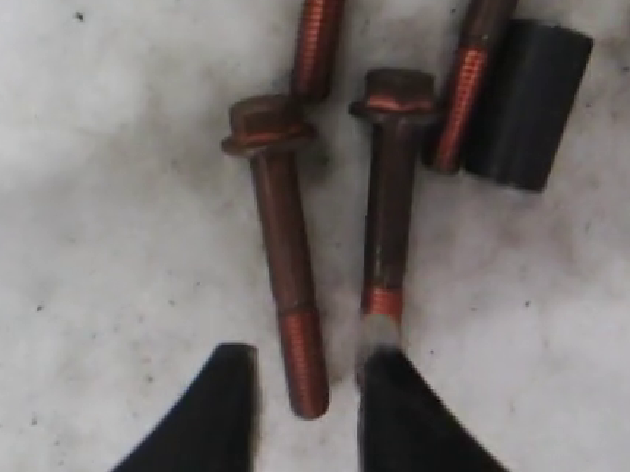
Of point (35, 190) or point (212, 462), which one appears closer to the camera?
point (212, 462)

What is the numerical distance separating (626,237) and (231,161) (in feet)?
0.318

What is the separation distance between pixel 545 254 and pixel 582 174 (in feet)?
0.069

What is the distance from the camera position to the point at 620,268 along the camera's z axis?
0.180 m

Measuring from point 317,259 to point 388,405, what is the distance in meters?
0.076

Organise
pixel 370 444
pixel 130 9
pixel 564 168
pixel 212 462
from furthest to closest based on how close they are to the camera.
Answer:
pixel 564 168
pixel 130 9
pixel 370 444
pixel 212 462

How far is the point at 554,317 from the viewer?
0.181m

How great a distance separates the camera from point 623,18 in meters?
0.162

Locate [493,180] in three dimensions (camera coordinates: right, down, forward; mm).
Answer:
(38, -12, 154)

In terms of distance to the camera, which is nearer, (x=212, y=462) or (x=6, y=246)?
(x=212, y=462)

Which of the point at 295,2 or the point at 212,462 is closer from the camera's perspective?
the point at 212,462

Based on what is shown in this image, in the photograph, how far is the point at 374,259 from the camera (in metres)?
0.162

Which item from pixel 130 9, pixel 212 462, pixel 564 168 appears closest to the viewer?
pixel 212 462

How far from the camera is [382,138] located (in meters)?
0.152

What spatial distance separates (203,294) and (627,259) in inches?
4.04

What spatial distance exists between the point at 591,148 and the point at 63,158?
12.0 cm

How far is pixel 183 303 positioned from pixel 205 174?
1.21 inches

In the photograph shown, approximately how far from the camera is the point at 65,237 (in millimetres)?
159

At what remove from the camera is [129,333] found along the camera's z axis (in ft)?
0.549

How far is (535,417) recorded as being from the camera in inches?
7.42

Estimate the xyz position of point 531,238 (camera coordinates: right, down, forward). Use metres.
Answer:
(0.052, 0.001, 0.175)

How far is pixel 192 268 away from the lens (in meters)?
0.165

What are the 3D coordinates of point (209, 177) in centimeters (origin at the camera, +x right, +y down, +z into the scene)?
(-2.3, -1.3, 15.9)
